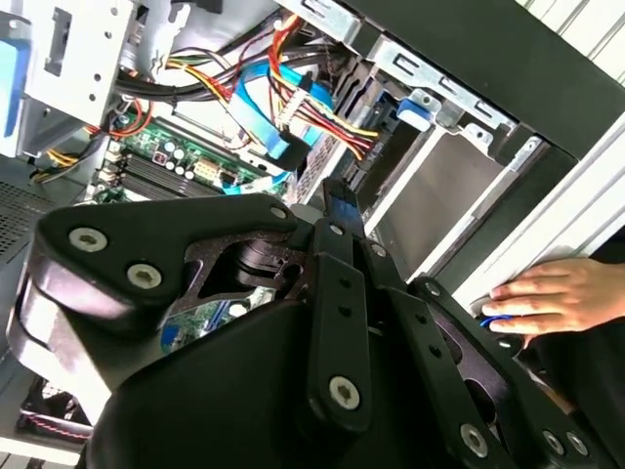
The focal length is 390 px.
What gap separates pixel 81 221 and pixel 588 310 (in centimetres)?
50.8

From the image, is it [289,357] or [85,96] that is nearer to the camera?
[289,357]

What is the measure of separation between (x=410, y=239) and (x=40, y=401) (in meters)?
0.340

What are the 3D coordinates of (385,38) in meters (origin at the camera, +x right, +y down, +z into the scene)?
(0.032, -0.084, 0.166)

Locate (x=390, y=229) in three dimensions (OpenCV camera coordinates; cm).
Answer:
(7.1, -0.3, 34.6)

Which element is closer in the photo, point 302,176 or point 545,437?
point 545,437

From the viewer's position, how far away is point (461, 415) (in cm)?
7.2

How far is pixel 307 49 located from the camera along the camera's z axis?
0.843ft

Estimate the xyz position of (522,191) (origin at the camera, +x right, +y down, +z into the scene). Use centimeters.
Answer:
(11.2, -2.2, 20.3)

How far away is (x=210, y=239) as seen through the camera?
92mm

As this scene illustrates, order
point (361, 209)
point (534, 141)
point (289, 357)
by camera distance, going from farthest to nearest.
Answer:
point (361, 209) → point (534, 141) → point (289, 357)

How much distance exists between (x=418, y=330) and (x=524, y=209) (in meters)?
0.154

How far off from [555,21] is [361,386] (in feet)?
1.250

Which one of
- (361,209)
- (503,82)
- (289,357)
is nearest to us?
(289,357)

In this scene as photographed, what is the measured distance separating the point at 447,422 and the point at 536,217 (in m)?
0.423

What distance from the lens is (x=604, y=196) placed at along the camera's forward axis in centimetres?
41.1

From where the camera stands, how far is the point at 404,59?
6.73 inches

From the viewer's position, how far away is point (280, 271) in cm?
11.6

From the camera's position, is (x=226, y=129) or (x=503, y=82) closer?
(x=503, y=82)

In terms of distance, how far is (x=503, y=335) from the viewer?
1.538 ft

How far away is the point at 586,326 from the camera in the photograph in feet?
1.428

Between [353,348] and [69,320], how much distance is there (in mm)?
52

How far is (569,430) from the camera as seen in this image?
0.087 meters
